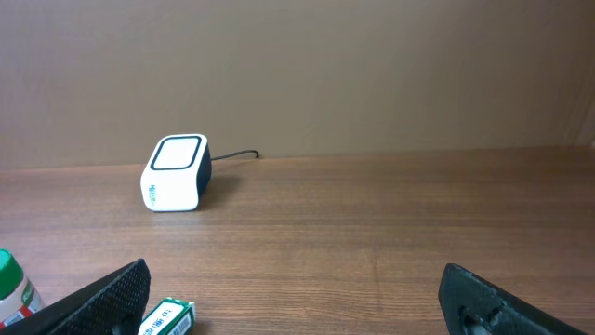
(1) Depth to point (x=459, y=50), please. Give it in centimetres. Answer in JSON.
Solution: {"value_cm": 52}
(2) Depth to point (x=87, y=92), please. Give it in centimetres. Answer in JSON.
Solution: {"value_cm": 60}
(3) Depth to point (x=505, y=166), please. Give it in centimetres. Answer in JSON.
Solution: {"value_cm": 53}
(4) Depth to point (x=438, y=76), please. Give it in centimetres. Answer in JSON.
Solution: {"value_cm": 55}
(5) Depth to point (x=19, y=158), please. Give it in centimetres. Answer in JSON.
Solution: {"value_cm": 67}
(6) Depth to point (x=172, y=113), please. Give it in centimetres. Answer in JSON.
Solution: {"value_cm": 61}
